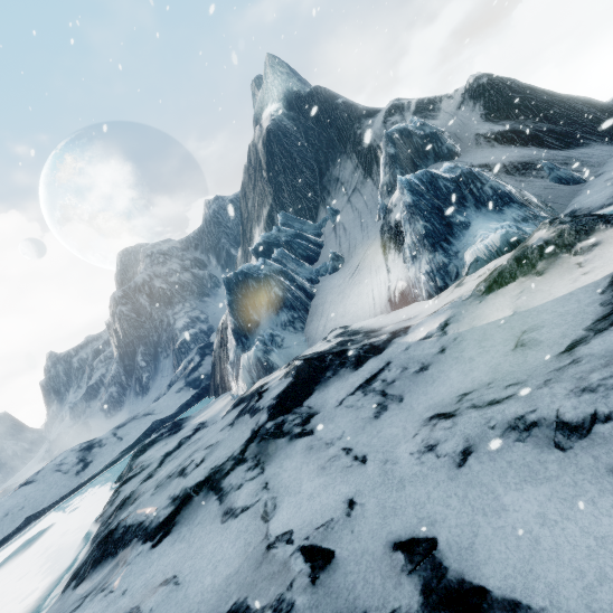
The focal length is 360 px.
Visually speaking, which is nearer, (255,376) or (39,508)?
(255,376)

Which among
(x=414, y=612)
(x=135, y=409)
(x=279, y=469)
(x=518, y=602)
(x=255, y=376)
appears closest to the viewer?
(x=518, y=602)

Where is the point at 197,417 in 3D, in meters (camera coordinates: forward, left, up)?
(24.32, 7.29, -7.44)

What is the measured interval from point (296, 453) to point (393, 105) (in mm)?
36228

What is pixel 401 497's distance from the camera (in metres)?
5.17

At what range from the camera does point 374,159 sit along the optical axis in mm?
33171

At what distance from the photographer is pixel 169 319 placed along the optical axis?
64471mm

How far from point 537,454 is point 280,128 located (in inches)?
1841

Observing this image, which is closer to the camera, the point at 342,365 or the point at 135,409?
the point at 342,365

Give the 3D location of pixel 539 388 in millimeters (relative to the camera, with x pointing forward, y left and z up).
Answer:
(5352, -3563, -1252)

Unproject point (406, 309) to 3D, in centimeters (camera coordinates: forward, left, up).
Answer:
(1683, -476, -12)

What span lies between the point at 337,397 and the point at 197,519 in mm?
4442

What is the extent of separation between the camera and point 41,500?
30813 millimetres

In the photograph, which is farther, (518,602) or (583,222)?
(583,222)

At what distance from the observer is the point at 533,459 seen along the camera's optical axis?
4.40 metres

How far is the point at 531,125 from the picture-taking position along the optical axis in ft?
78.0

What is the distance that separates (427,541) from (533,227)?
14.8m

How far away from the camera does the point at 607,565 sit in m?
2.99

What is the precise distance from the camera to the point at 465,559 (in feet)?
12.3

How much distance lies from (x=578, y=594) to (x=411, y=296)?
14886 millimetres

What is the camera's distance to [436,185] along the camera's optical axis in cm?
1928

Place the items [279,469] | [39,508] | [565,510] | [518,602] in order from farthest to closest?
[39,508], [279,469], [565,510], [518,602]

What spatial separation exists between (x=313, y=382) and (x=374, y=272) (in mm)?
11554
